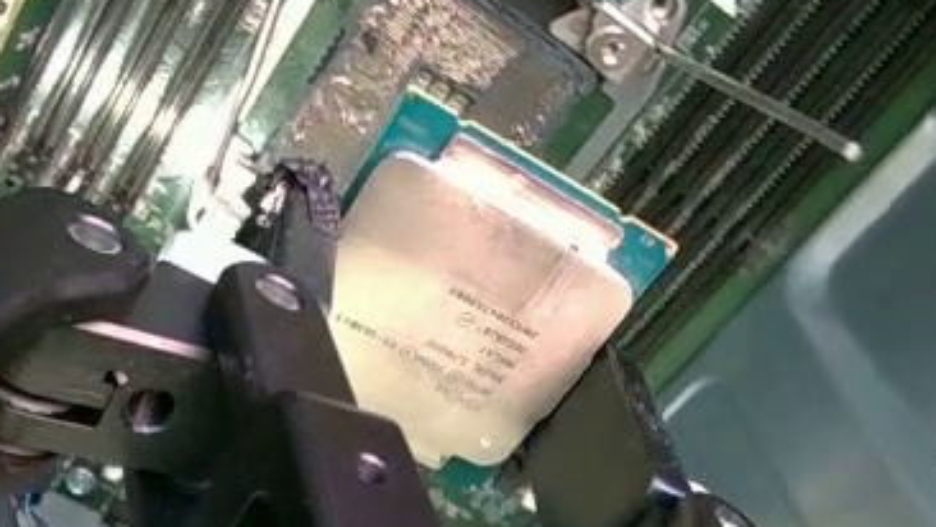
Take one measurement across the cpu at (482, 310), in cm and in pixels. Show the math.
True size ≈ 4.3 cm
Edge pixels: (342, 222), (581, 372)
Size in the image = √((581 - 342)² + (372 - 222)²) = 282 px
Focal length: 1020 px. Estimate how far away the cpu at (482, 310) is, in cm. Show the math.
Depth = focal length · true size / size in the image = 1020 · 4.3 / 282 = 15.6 cm
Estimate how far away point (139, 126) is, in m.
0.221
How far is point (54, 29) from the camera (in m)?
0.211
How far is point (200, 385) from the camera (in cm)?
10.8
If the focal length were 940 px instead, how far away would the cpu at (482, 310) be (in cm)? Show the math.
Depth = focal length · true size / size in the image = 940 · 4.3 / 282 = 14.3 cm
